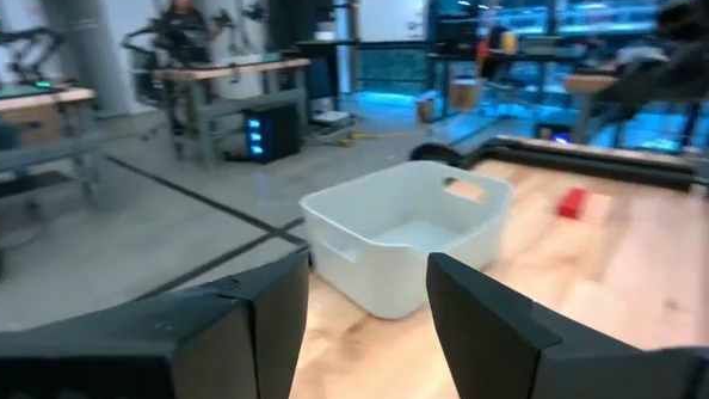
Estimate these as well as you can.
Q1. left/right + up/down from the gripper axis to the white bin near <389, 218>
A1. Move the gripper 0.062 m right and 0.126 m down.

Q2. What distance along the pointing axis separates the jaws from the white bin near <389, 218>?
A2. About 0.354 m, forward only.

